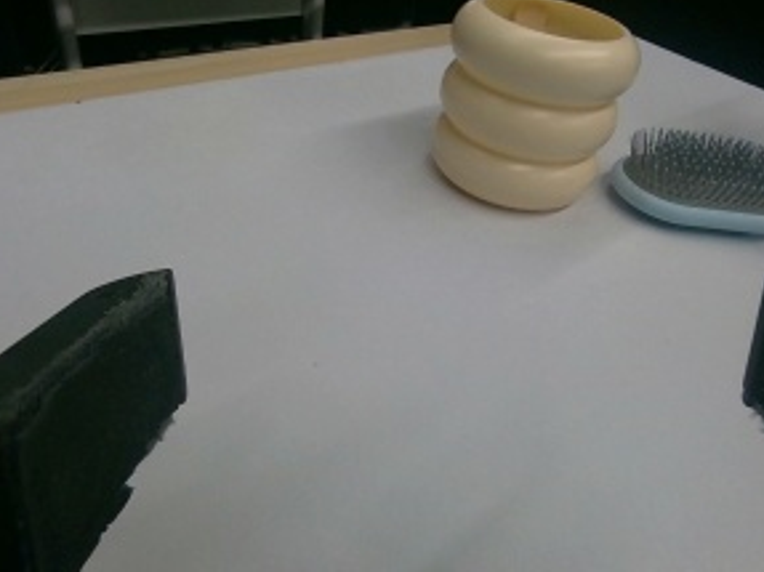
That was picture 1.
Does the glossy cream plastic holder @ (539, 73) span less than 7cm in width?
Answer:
no
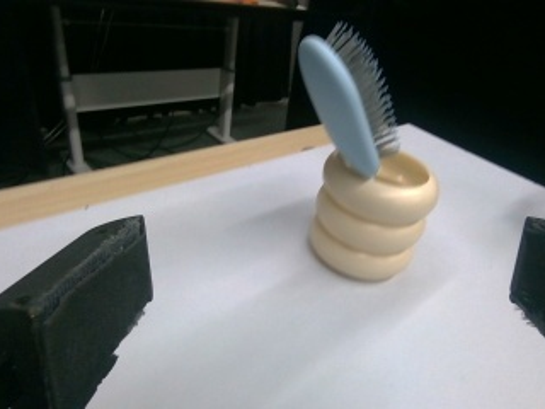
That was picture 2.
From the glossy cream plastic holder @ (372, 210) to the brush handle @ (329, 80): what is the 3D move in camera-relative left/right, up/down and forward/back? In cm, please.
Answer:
left by 3.9cm, then up by 8.3cm, then back by 6.1cm
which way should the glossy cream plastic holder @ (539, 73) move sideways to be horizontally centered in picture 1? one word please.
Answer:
left
